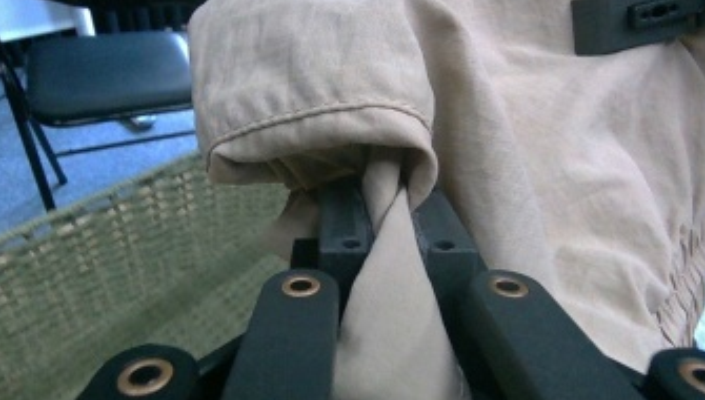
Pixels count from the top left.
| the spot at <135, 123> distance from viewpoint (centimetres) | 161.7 |
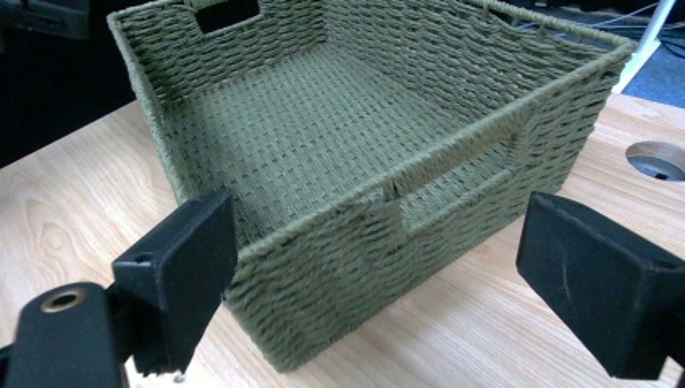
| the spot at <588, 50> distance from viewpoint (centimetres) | 24.2 |
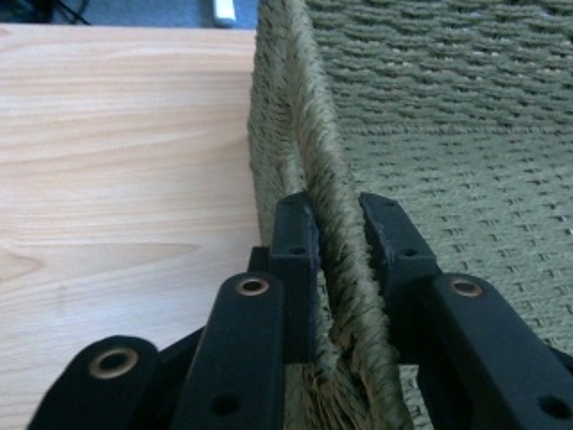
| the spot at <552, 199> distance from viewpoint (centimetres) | 23.4 |
